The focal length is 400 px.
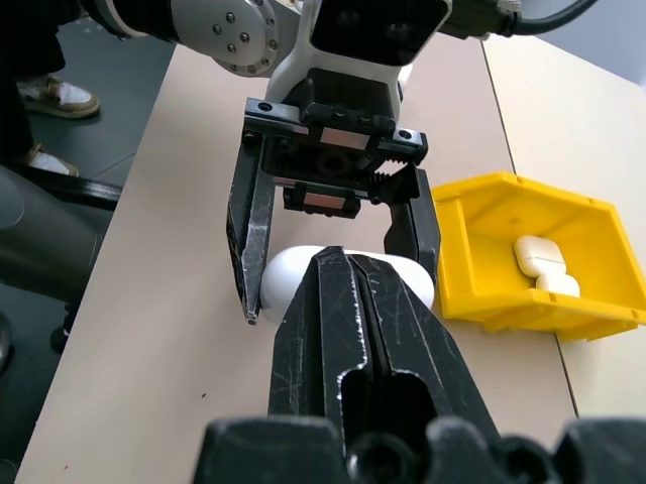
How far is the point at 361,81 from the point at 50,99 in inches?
40.16

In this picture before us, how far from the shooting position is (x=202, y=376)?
0.814ft

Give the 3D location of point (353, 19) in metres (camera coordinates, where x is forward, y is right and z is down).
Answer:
(0.135, 0.012, -0.075)

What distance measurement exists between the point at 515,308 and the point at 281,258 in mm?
231

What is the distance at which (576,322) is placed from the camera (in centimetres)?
32.7

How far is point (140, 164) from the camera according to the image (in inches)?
11.71

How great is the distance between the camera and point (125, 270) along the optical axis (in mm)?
260

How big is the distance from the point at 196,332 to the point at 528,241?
1.050 ft

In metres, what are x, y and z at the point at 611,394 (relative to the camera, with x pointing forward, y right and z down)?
(0.359, 0.268, 0.141)

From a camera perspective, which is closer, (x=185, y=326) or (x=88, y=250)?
(x=185, y=326)

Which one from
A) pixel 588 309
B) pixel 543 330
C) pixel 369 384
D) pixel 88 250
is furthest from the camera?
pixel 88 250

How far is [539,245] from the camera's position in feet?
1.276

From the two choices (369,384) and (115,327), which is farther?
(115,327)

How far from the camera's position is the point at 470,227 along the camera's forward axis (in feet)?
1.242

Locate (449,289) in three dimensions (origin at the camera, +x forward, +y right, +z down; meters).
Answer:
(0.312, 0.104, 0.039)

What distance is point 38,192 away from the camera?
15.48 inches

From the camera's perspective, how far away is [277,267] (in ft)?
0.408

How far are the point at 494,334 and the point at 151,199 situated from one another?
0.982 ft

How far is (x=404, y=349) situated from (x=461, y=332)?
0.294m

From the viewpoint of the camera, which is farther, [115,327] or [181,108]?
[181,108]

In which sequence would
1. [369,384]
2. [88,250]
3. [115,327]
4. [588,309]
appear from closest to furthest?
[369,384], [115,327], [588,309], [88,250]

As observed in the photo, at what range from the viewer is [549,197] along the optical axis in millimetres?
343

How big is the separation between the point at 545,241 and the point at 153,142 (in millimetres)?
374
